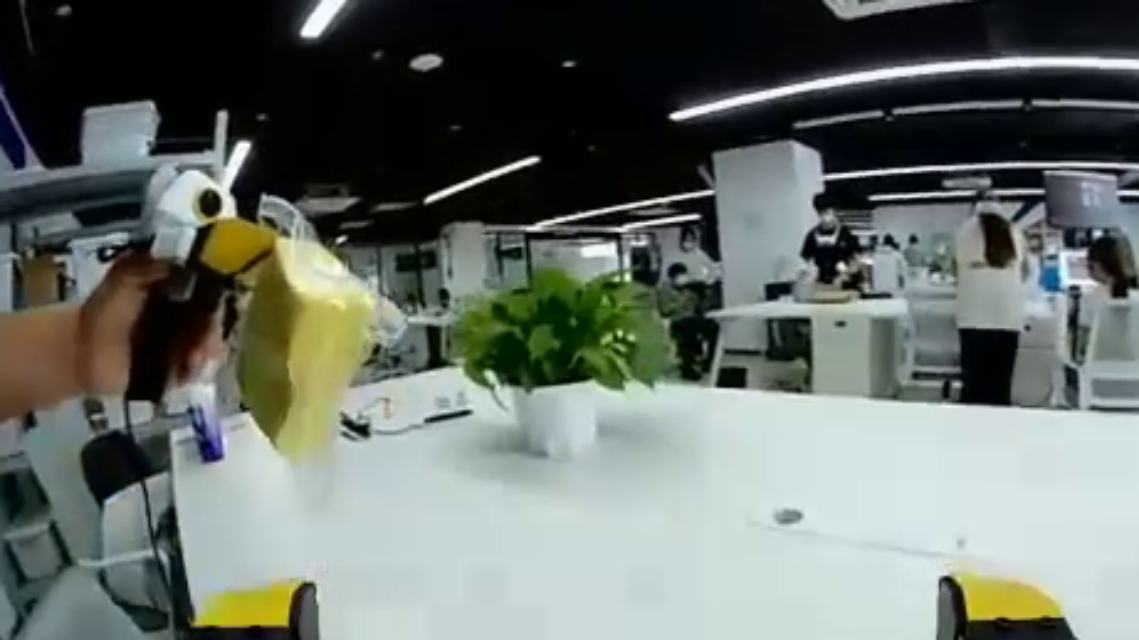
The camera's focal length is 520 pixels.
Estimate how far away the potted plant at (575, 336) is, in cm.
89.3
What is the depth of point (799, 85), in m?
3.523
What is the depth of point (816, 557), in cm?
48.9
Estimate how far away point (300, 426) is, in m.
0.198
